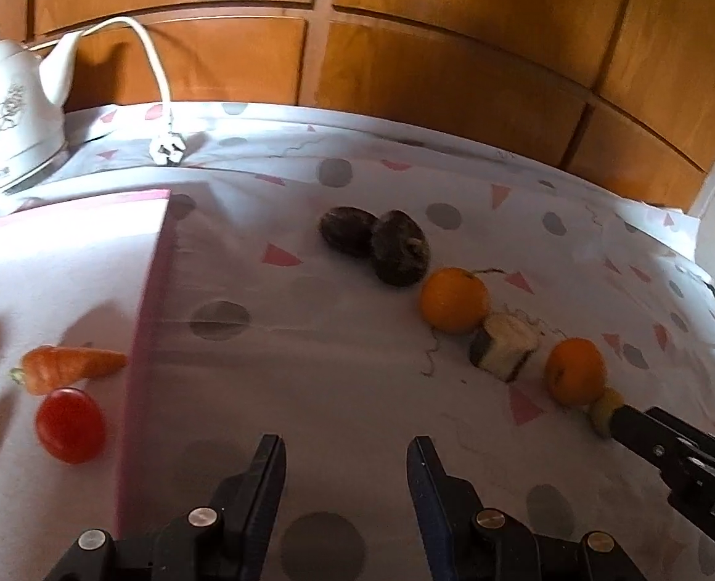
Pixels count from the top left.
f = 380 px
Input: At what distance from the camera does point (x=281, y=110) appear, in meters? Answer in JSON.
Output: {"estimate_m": 0.397}
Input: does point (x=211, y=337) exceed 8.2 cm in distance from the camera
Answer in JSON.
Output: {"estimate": true}
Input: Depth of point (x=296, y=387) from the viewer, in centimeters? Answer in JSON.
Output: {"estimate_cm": 16.1}
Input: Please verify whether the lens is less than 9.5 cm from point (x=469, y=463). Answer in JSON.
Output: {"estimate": false}
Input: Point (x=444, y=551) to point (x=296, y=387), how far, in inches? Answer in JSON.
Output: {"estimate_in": 4.3}
